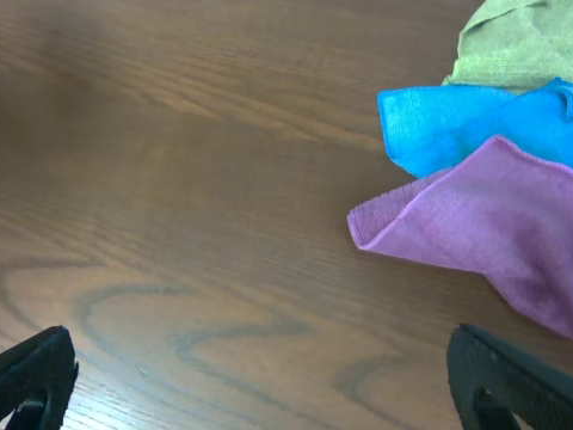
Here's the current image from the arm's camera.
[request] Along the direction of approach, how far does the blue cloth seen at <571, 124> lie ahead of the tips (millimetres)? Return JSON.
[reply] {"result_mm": 267}
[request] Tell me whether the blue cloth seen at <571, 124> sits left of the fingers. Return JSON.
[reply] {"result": false}
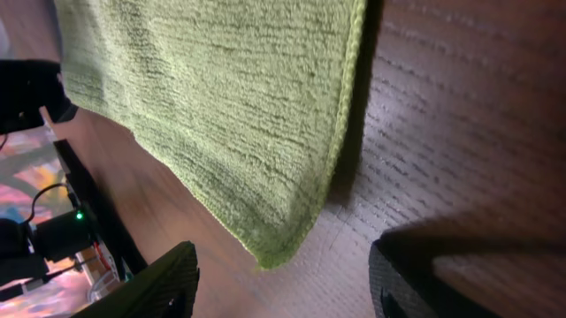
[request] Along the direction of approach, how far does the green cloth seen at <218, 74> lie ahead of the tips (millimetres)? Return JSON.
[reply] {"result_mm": 52}
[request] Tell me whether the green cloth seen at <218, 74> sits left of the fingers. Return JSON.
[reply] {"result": true}
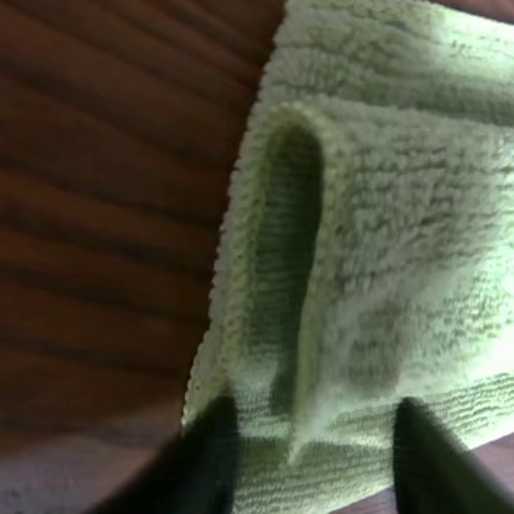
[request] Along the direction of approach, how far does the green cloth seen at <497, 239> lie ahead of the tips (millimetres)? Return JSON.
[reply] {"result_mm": 18}
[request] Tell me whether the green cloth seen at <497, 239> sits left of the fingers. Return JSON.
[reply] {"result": false}
